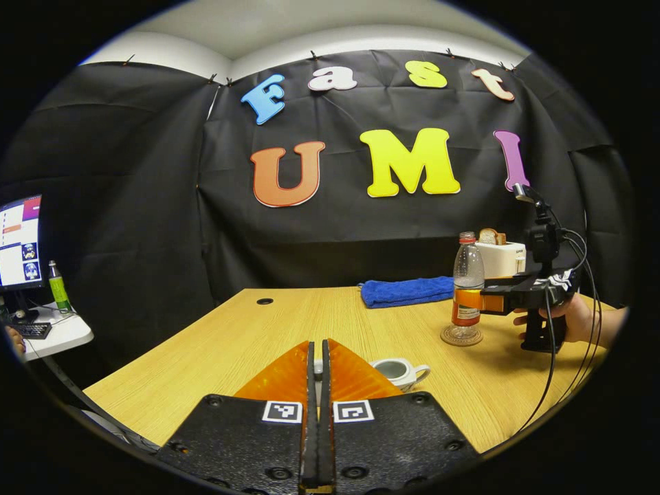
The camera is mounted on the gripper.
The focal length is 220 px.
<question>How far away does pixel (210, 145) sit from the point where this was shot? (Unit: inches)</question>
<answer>32.9 in</answer>
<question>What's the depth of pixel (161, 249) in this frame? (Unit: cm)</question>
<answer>66.2 cm</answer>
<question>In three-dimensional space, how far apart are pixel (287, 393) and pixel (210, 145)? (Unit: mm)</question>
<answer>1132 mm</answer>
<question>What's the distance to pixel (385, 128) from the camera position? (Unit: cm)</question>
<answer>72.4 cm</answer>
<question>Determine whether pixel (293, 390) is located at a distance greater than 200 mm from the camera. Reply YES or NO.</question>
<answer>NO</answer>
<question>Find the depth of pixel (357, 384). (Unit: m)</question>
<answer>0.086 m</answer>
